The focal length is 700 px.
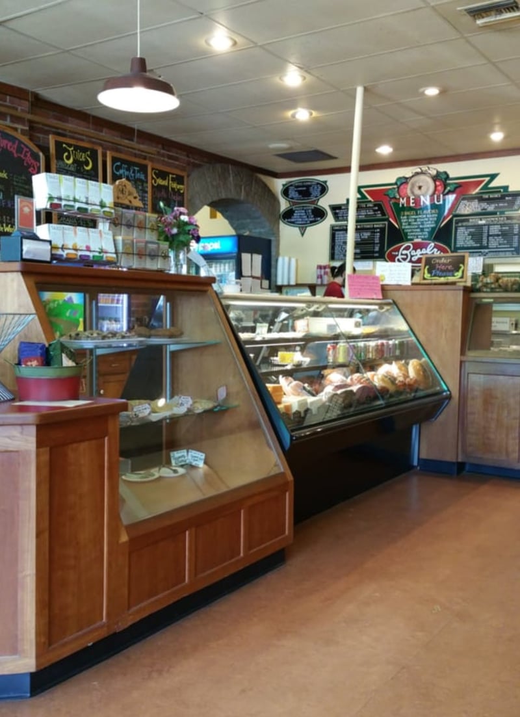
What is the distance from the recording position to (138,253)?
347cm

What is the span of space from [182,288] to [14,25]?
243 cm

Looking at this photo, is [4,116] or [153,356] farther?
[4,116]

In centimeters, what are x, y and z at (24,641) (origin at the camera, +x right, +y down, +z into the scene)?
(-80, 96, 238)

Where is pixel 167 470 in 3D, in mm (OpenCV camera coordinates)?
(-457, 555, 3477)

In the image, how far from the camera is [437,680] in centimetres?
260

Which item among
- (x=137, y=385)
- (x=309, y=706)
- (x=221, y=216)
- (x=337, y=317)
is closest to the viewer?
(x=309, y=706)

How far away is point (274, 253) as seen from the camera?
30.6 feet

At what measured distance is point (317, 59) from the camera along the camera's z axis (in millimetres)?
5215

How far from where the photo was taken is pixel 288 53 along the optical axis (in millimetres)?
5094

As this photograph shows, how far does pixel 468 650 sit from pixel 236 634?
37.1 inches

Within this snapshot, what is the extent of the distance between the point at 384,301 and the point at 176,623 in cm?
351

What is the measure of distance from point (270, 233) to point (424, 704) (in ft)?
24.2

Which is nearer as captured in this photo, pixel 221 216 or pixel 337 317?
pixel 337 317

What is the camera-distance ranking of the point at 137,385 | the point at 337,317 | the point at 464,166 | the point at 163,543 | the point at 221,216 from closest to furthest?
1. the point at 163,543
2. the point at 137,385
3. the point at 337,317
4. the point at 464,166
5. the point at 221,216

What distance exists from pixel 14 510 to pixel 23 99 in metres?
4.69

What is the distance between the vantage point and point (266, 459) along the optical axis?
12.0 feet

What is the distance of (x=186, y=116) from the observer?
22.0 ft

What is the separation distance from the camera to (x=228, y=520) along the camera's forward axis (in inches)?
129

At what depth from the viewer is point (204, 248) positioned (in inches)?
340

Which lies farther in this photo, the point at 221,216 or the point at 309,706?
the point at 221,216

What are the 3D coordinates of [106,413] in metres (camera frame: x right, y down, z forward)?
(-0.57, 0.20, 2.61)

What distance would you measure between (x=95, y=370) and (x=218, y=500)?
32.9 inches
